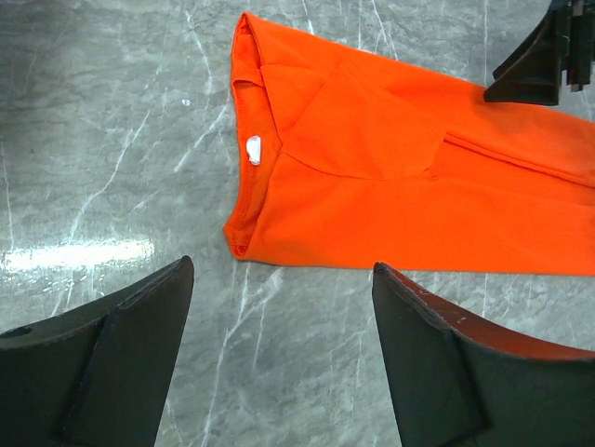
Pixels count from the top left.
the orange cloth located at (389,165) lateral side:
right
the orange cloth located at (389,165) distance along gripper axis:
216 mm
